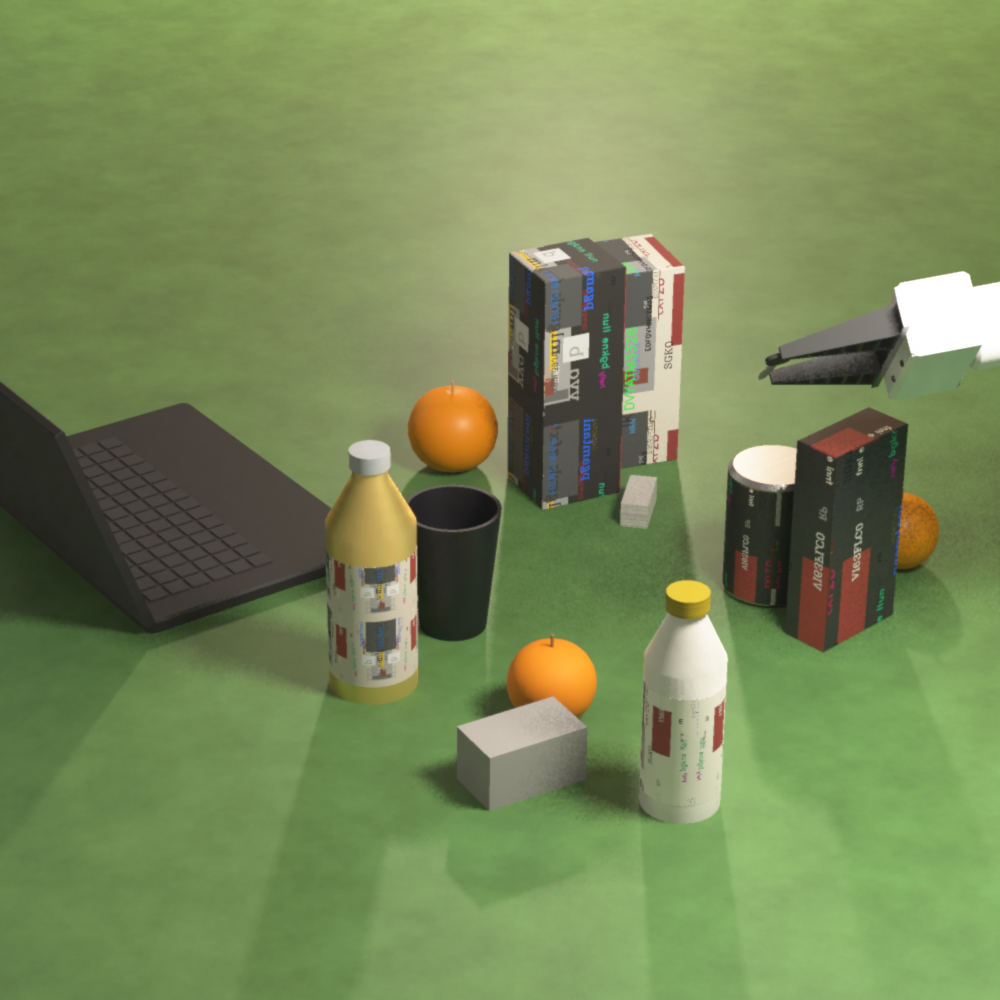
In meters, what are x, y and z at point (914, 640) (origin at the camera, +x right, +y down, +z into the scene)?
(0.320, 0.109, 2.218)

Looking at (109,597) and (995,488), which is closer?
(109,597)

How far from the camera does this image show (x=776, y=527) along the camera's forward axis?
7.286 ft

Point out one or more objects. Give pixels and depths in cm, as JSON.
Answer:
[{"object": "cup", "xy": [455, 559], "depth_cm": 216.8}, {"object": "laptop", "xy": [160, 510], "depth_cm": 236.8}]

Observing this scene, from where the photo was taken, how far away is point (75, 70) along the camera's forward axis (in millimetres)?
3327

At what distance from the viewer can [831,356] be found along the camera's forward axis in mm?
2039

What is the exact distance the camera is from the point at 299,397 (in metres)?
2.582

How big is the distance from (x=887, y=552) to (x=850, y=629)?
0.066 meters

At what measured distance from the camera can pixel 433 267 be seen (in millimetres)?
2838

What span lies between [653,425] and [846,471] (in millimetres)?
347

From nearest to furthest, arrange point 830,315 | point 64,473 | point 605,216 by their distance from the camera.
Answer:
point 64,473 → point 830,315 → point 605,216

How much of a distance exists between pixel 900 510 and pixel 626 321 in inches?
12.61

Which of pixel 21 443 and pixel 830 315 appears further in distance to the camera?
pixel 830 315

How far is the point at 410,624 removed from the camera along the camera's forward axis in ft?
6.951

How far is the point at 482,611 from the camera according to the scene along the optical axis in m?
2.211

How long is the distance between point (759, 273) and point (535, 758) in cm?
94.0

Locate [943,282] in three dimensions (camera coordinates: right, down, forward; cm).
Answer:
(30.6, -15.0, 197.8)

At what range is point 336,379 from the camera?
261.5cm
